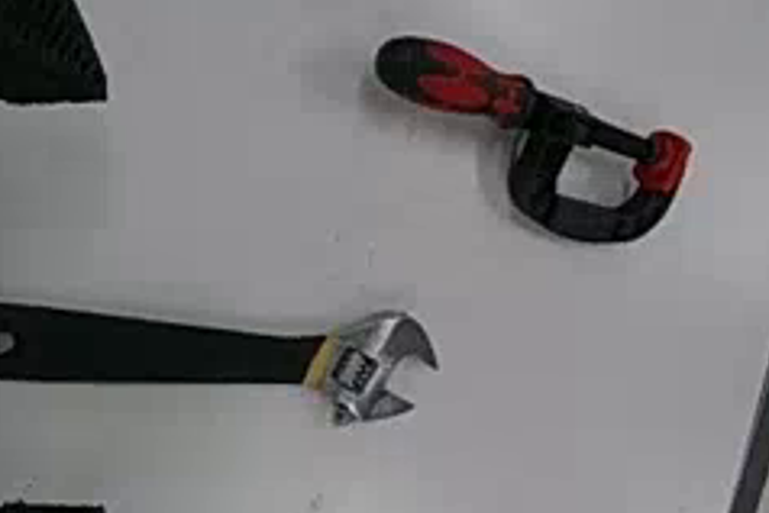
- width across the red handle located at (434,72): 22 millimetres
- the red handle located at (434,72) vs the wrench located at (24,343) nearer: the wrench
